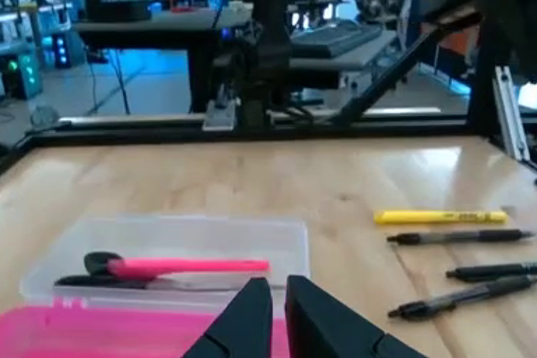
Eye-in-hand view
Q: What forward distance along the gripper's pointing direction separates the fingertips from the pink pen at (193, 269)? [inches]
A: 9.8 inches
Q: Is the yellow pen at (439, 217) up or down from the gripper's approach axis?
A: down
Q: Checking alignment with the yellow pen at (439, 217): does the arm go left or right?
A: right
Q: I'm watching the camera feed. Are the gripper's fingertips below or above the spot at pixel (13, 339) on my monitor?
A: above
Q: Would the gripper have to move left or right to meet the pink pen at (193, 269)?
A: left
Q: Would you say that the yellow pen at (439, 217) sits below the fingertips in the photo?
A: no
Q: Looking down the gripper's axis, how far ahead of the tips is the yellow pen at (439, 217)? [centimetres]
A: 34.3 centimetres
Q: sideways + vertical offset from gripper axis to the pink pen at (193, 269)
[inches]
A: 1.7 inches to the left, 4.8 inches down
